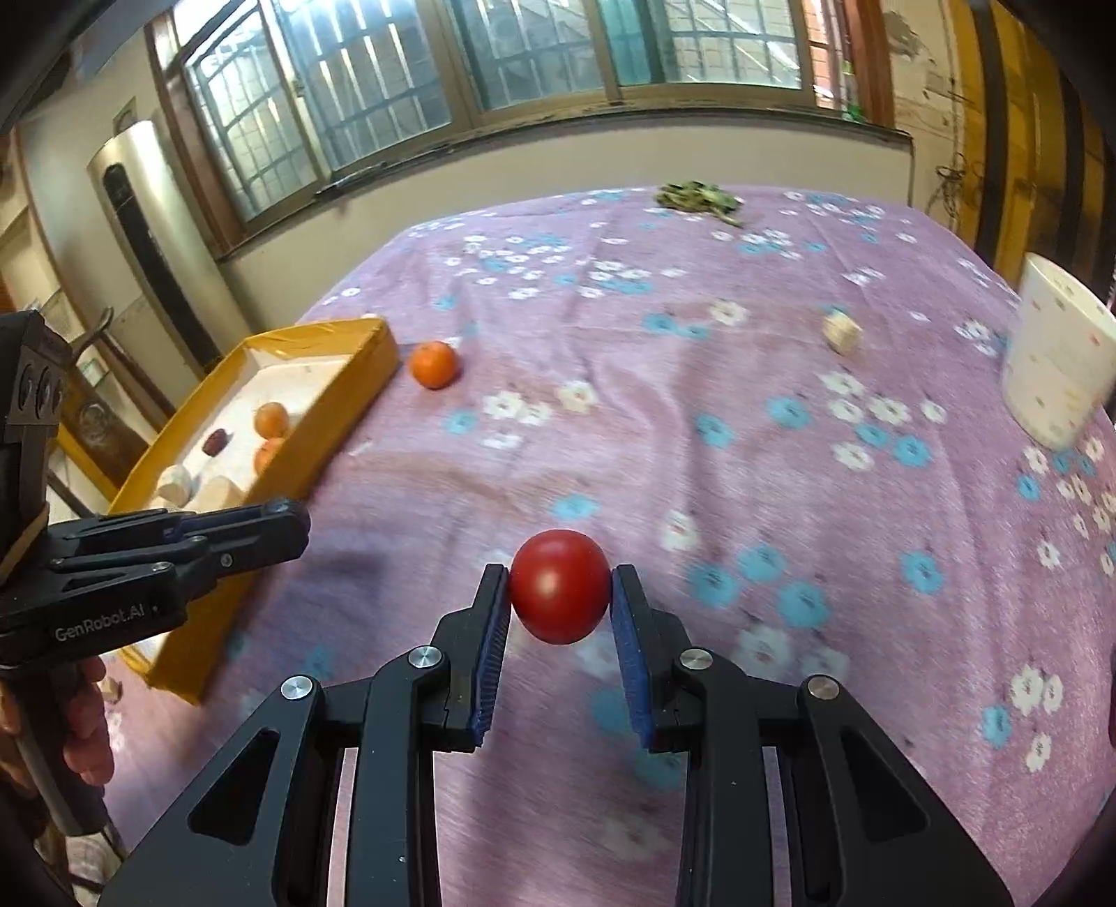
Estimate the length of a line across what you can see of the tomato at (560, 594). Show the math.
Actual span: about 3.2 cm
Endpoints: (560, 529), (560, 644)
Span in the image = 644 - 529 = 115 px
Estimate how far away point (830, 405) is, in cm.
20.6
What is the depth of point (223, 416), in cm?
35.0
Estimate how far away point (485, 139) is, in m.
1.009
